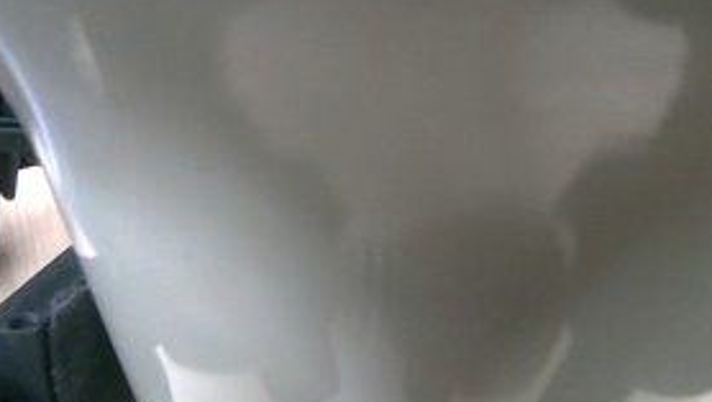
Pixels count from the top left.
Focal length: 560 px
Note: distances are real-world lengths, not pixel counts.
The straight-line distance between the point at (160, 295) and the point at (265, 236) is 1.6 centimetres.
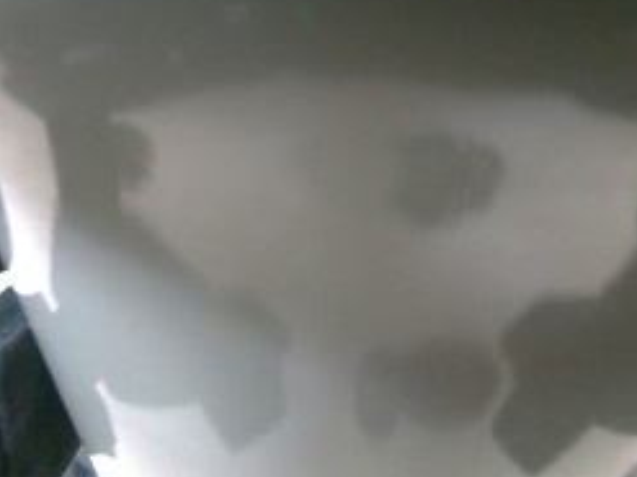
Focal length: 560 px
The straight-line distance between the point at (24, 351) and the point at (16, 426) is 0.9 centimetres.
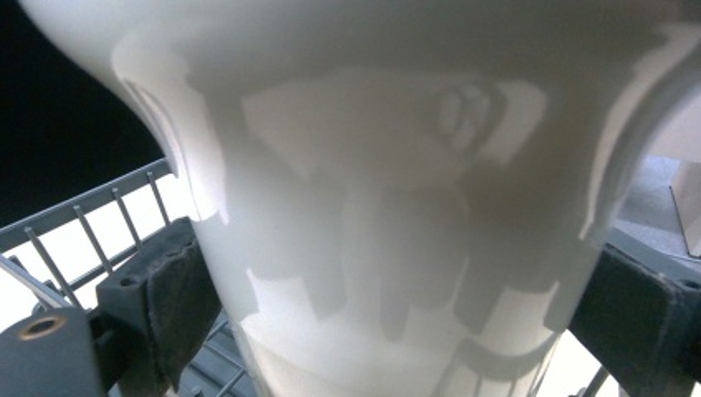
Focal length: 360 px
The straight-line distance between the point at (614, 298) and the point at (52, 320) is 10.2 centimetres.
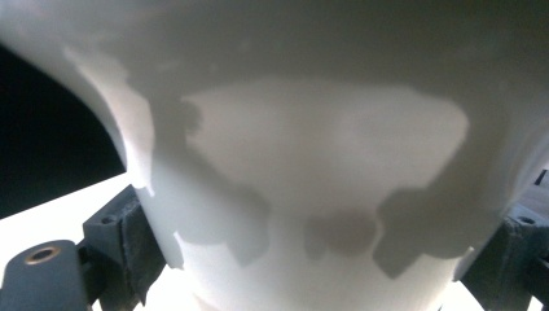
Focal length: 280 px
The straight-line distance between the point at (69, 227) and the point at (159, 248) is 36.1 centimetres.
